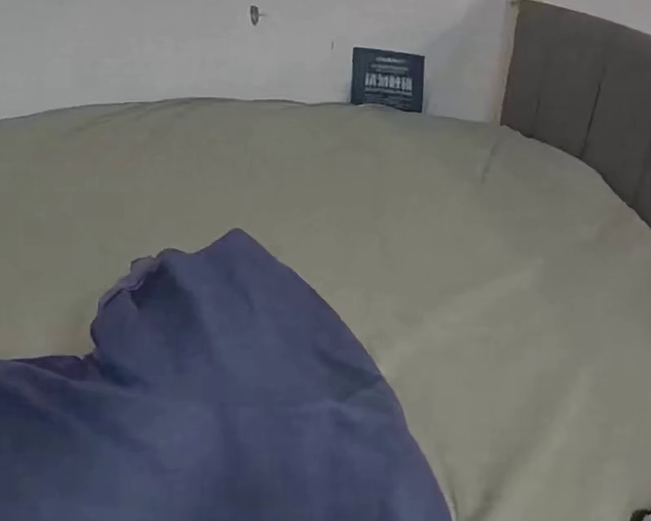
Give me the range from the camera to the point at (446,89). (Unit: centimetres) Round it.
From where the picture was taken, the point at (446,89) is about 112 cm away.
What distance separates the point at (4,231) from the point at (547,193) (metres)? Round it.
A straight line from the point at (4,231) to the point at (547,193) would be 0.72 m long.
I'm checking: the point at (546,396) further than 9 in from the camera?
yes
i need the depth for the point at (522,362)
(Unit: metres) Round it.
From the viewpoint of this photo, the point at (522,362) is 0.36 m away.
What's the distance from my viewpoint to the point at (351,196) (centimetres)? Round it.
Relative to the camera, the point at (351,196) sits at a depth of 56 cm.
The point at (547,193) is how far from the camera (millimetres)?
In this image, the depth of the point at (547,193) is roughly 662 mm.
